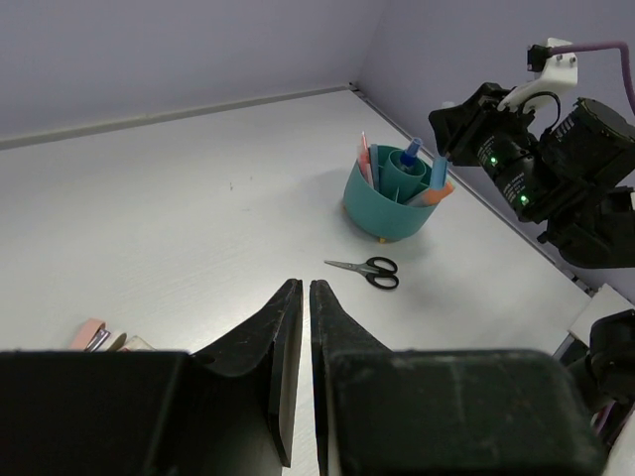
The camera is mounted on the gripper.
**How far is the point at [13, 246] from the point at [125, 368]?
[A] 32 inches
[B] 22 inches
[C] 15 inches**
B

**what is distance between the point at [134, 264] and the point at [34, 120]
[A] 12 inches
[B] 26 inches
[C] 57 inches
[D] 124 inches**
A

**Range to the point at [303, 264]?
[A] 54 inches
[B] 85 inches
[C] 22 inches
[D] 35 inches**
C

